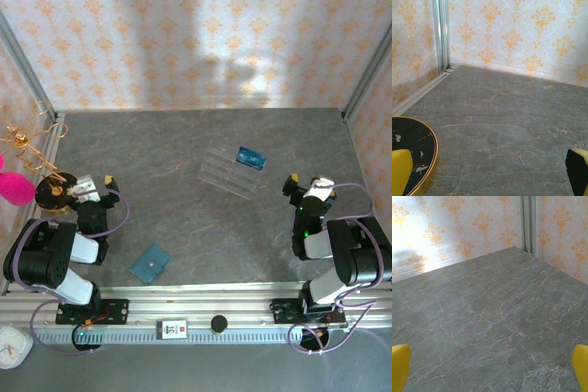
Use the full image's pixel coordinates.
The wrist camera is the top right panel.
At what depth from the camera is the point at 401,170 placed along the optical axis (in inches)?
3.38

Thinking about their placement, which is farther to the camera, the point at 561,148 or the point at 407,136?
the point at 561,148

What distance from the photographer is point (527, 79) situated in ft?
1.536

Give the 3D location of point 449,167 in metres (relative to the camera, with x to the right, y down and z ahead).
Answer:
(-0.055, 0.093, 0.213)

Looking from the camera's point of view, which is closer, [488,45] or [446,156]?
[446,156]

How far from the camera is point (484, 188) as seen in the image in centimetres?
19.4

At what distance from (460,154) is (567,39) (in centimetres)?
39.4

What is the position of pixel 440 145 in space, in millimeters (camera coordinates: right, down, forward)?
(-75, 73, 242)

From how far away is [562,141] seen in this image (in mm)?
271

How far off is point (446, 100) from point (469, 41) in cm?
24.3

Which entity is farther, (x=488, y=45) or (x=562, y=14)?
(x=488, y=45)

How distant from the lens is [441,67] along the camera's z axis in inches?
21.30

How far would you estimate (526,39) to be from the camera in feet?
1.492

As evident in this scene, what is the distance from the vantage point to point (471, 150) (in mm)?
239

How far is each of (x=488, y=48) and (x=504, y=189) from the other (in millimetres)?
402

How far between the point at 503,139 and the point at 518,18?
1.104ft

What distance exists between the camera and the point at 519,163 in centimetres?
22.8
